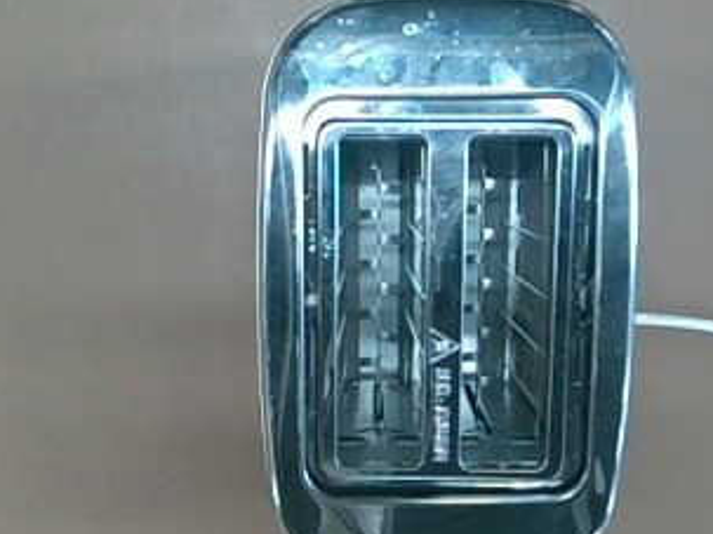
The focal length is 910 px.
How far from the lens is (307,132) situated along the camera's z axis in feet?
1.19

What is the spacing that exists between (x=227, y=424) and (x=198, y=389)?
0.03m

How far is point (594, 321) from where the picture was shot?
37.5cm

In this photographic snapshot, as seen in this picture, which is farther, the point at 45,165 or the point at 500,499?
the point at 45,165

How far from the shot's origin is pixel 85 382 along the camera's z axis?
56.1 cm

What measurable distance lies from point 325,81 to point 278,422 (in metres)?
0.14

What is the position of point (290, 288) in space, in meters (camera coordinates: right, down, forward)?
(-0.027, 0.009, 0.371)

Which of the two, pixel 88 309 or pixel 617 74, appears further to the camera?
pixel 88 309

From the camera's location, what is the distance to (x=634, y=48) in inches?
21.19

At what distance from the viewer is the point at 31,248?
1.811ft

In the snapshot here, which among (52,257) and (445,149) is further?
(52,257)

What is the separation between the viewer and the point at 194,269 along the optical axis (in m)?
0.55

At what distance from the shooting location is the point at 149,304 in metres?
0.56

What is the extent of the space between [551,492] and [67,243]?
32.8cm

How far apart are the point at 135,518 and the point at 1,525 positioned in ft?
0.29

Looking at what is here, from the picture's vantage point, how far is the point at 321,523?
1.257 feet

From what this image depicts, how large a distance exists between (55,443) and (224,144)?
0.22 metres

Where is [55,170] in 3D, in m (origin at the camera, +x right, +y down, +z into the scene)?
(-0.182, -0.058, 0.546)

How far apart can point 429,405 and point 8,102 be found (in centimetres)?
32.9

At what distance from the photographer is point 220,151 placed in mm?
545

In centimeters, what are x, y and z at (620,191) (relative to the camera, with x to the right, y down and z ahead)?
(10.5, -3.0, 36.7)
